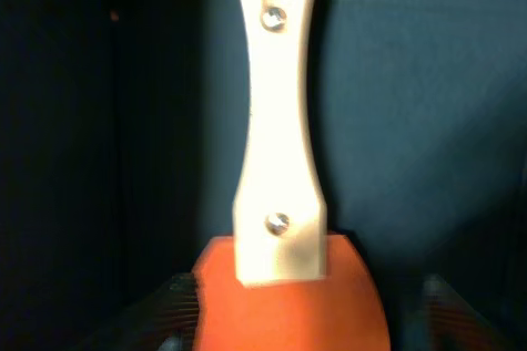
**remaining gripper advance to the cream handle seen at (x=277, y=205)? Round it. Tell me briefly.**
5 cm along the approach axis.

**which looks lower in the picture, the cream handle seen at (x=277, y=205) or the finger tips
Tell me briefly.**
In the picture, the finger tips appear lower than the cream handle seen at (x=277, y=205).

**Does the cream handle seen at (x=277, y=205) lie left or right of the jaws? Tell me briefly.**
Left for the cream handle seen at (x=277, y=205).

